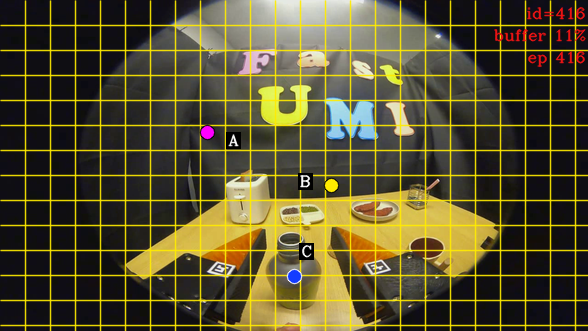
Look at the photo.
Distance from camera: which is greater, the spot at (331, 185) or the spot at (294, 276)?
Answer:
spot at (331, 185)
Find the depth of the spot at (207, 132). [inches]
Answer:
30.7
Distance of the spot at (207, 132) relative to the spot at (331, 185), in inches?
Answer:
32.9
